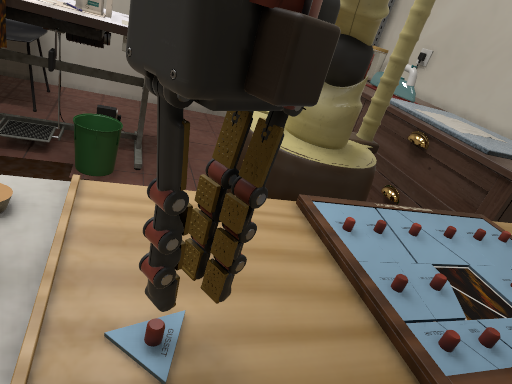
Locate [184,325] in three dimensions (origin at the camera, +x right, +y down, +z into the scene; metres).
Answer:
(-0.057, 0.106, 0.284)

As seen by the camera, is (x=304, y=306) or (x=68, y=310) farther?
(x=304, y=306)

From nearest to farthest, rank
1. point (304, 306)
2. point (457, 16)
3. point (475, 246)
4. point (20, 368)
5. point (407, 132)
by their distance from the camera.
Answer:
point (20, 368), point (304, 306), point (475, 246), point (407, 132), point (457, 16)

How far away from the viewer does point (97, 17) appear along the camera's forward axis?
1.68m

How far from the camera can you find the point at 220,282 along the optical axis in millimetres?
237

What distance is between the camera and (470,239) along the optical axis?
0.55 m

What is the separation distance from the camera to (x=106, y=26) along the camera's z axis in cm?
165.0

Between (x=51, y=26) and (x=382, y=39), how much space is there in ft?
6.20

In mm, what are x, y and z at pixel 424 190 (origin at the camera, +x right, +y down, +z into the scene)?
(562, -5, 1190)

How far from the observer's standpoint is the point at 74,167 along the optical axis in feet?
6.31

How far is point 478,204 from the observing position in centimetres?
102.0

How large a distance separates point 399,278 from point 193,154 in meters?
2.25

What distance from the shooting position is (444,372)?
0.30m

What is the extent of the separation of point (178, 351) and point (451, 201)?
1071 millimetres

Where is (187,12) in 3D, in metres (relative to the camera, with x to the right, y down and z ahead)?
(-0.025, -0.065, 0.129)

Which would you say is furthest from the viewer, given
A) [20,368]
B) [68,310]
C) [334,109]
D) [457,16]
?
[457,16]

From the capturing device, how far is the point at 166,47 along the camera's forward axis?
0.14 metres

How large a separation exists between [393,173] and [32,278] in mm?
1255

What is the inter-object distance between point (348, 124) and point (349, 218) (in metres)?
0.38

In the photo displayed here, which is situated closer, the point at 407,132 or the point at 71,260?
the point at 71,260

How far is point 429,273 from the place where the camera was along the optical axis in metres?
0.43

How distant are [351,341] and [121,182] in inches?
71.12

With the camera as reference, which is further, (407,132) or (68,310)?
(407,132)
